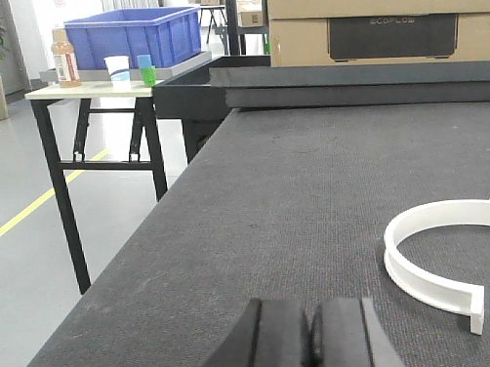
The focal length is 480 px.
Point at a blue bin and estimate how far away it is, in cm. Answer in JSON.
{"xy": [132, 34], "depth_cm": 163.4}
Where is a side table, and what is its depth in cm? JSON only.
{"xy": [59, 93], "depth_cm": 157.0}
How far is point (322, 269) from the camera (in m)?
0.419
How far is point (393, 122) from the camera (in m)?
0.853
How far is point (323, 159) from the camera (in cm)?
69.2
